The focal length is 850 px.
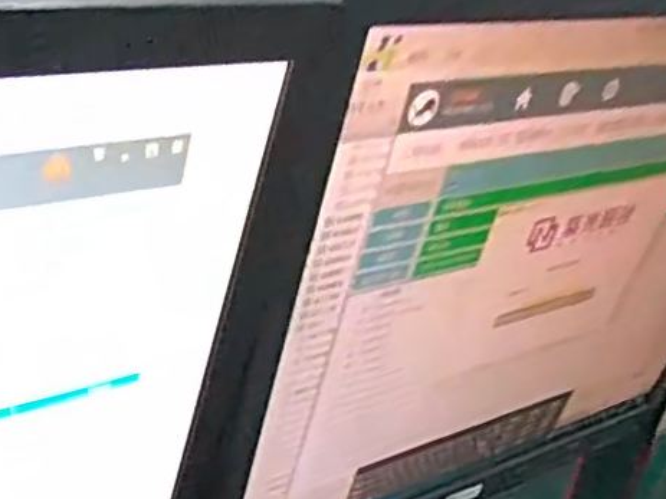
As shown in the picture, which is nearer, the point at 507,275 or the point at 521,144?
the point at 521,144

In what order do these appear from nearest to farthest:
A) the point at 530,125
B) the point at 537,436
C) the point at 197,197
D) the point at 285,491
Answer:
the point at 197,197, the point at 530,125, the point at 285,491, the point at 537,436

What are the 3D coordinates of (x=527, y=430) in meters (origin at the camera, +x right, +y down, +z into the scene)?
(0.115, 0.109, 0.524)

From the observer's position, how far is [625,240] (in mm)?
457

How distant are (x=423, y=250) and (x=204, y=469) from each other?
0.13 metres

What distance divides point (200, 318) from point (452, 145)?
4.47 inches

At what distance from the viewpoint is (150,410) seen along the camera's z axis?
0.33 m

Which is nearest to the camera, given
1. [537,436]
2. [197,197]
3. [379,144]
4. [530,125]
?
[197,197]

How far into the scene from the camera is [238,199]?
27.3cm

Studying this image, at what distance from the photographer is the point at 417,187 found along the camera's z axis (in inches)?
12.84

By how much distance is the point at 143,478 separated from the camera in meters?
0.35

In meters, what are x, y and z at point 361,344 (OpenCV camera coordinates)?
(0.012, 0.041, 0.364)

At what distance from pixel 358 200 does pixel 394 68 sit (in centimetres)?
5.0

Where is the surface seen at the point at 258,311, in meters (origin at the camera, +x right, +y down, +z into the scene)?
(-0.028, 0.023, 0.308)

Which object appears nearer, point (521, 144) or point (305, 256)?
point (305, 256)

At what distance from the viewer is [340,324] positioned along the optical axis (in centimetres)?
34.7

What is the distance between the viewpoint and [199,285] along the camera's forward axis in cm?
29.3

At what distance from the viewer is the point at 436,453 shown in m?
0.47

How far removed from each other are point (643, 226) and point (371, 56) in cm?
23.9

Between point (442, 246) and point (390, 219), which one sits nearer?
point (390, 219)

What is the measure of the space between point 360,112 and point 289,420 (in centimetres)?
14.6

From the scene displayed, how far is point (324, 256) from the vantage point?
317 millimetres

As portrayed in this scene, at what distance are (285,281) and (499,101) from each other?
105 millimetres
